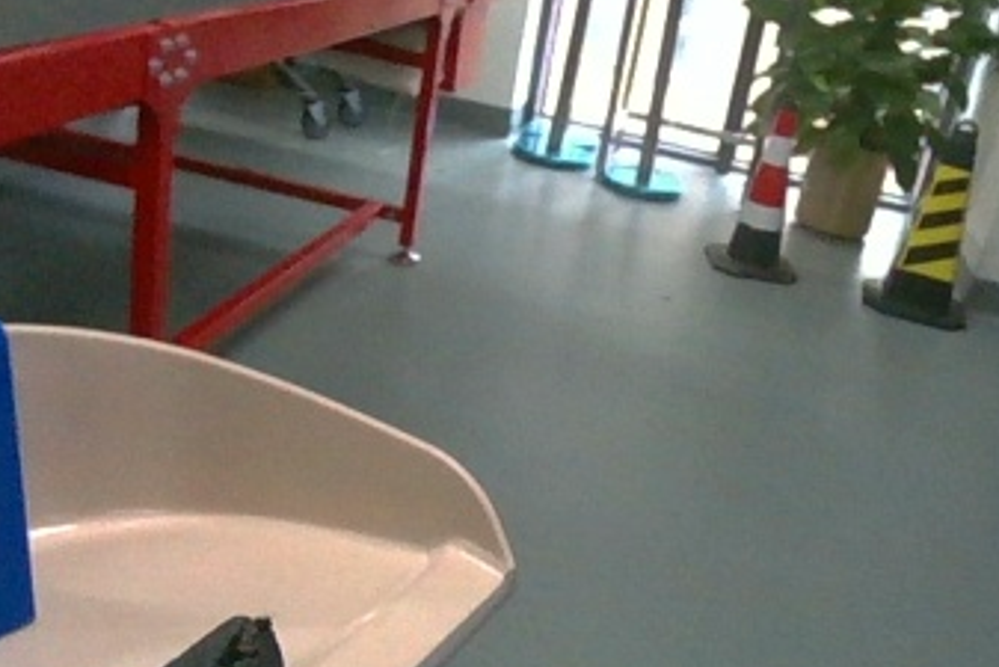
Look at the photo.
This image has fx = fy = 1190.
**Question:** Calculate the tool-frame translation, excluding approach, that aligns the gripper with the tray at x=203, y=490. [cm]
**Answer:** left 15.0 cm / down 14.2 cm

